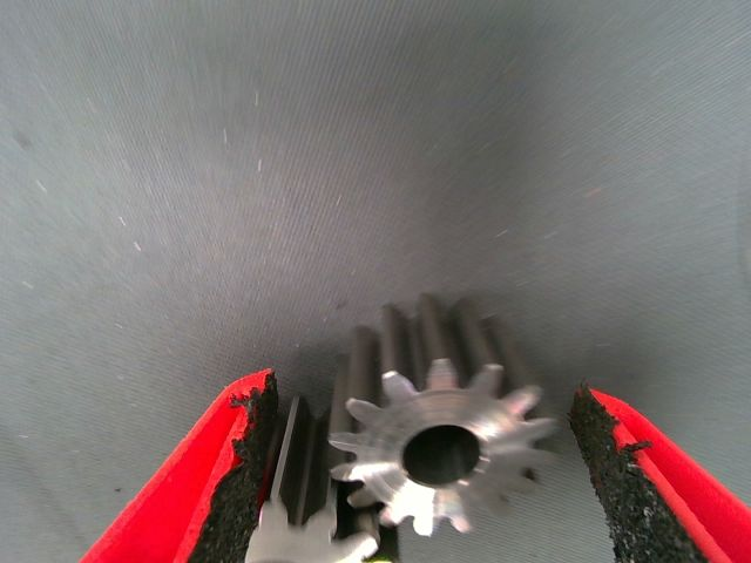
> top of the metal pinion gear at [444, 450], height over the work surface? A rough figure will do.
3 centimetres
